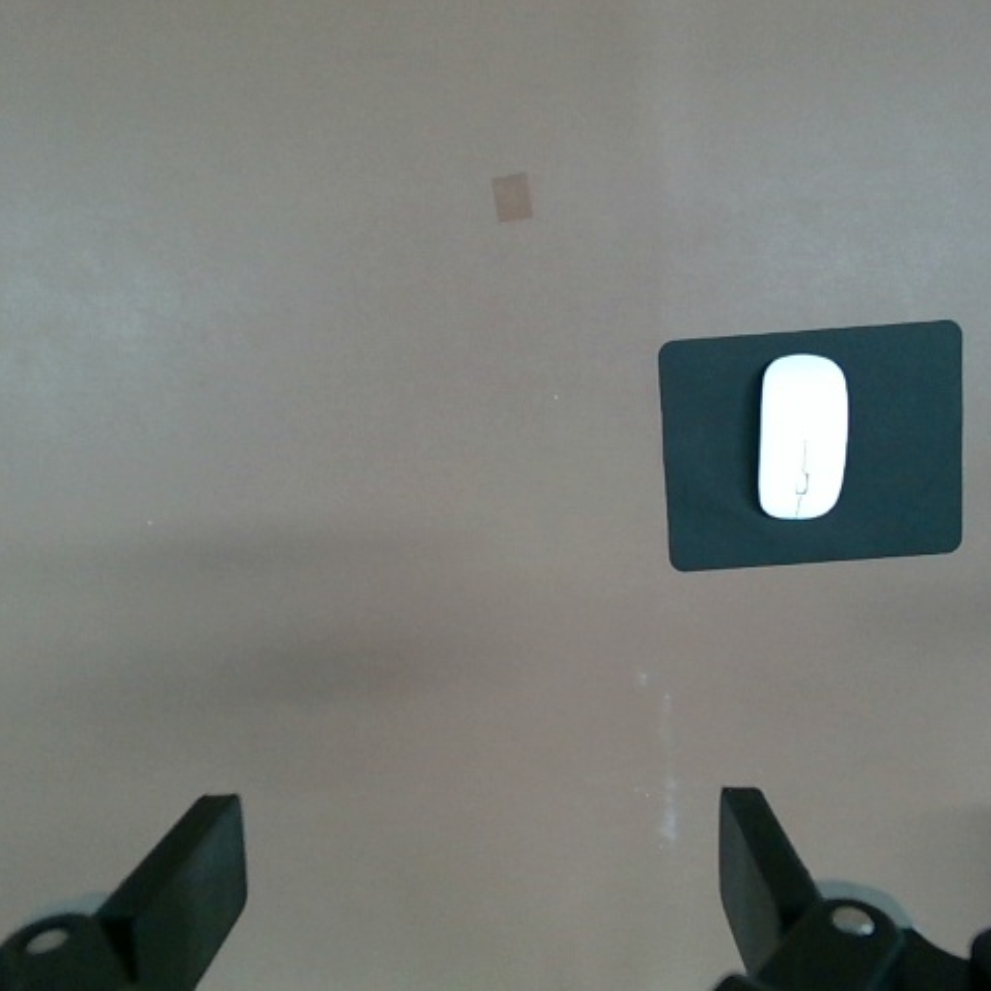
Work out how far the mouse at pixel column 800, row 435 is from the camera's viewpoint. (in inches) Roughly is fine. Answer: 21 in
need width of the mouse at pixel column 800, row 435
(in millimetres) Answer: 60 mm
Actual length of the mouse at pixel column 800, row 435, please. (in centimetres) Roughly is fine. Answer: 11 cm
